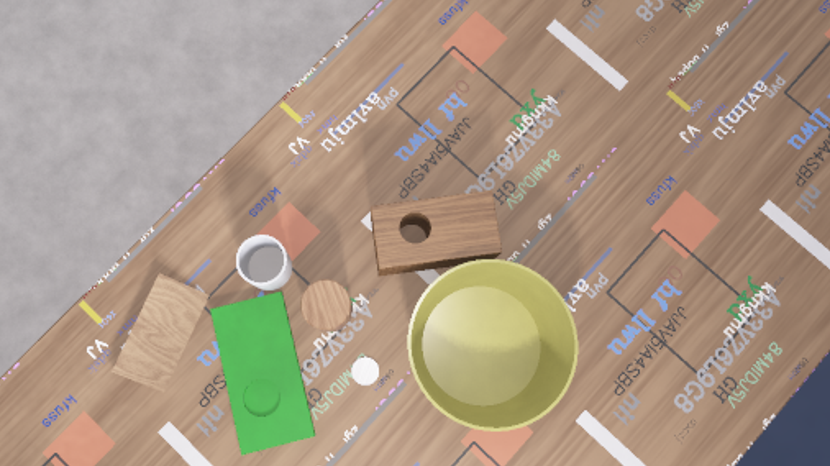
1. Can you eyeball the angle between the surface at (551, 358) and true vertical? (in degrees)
14 degrees
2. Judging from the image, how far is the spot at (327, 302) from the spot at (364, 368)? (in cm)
9 centimeters
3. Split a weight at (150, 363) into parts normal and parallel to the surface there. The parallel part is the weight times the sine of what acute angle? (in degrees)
16 degrees
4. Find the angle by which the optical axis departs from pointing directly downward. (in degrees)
10 degrees
